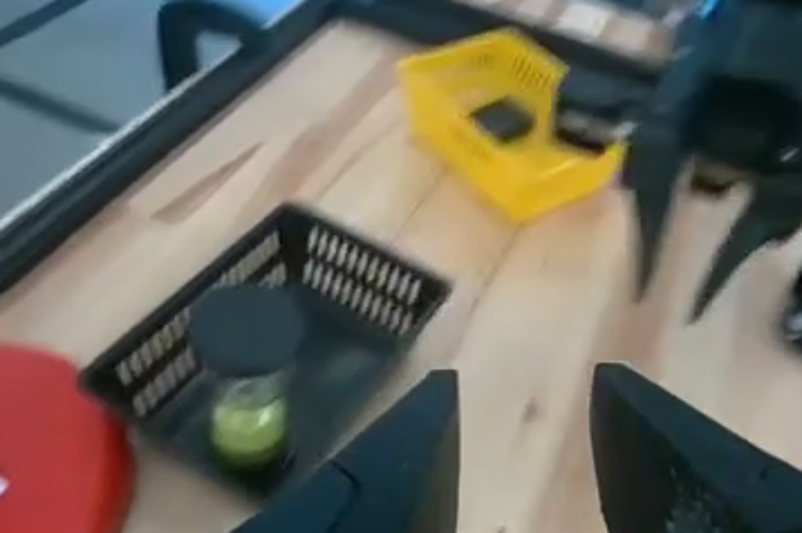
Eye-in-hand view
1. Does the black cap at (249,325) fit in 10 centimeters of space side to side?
yes
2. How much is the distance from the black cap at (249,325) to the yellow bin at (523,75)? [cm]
38.0 centimeters
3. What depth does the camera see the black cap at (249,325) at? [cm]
29.6 centimeters
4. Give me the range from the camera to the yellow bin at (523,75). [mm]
600 millimeters
